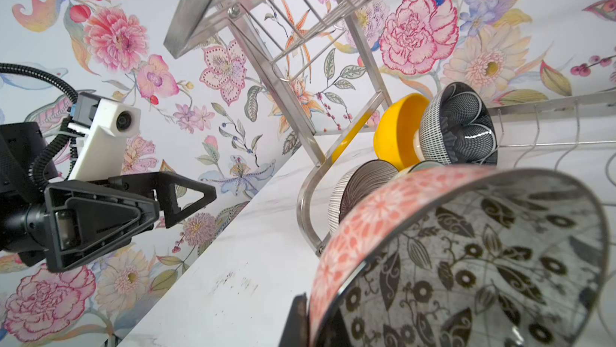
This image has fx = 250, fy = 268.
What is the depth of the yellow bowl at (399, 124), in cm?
29.3
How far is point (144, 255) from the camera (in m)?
0.630
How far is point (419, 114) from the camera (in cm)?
33.2
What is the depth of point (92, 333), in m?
0.578
